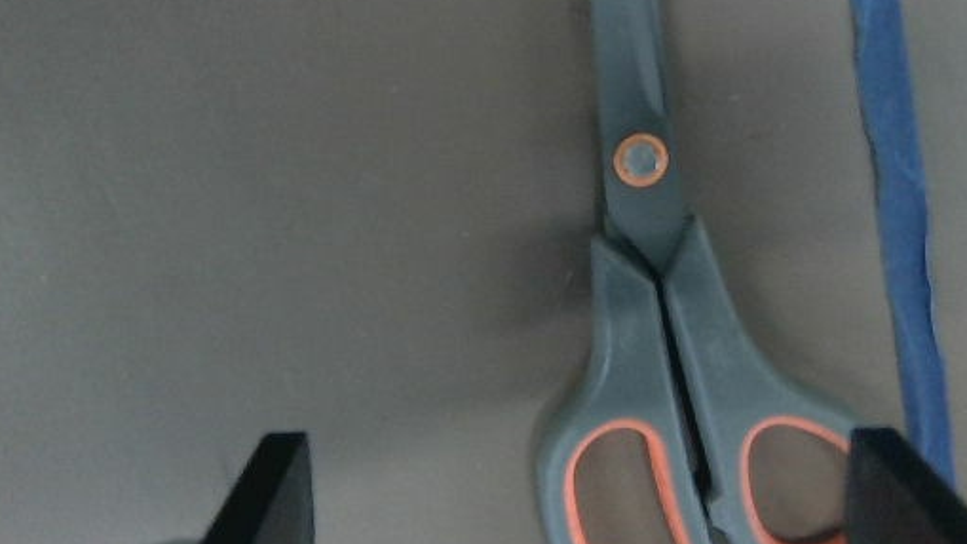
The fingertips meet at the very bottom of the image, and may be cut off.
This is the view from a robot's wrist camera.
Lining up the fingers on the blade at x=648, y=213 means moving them 2 cm to the right and 5 cm up.
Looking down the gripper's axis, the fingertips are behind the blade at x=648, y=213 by 3 cm.
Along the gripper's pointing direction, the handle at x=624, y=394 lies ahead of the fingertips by 3 cm.
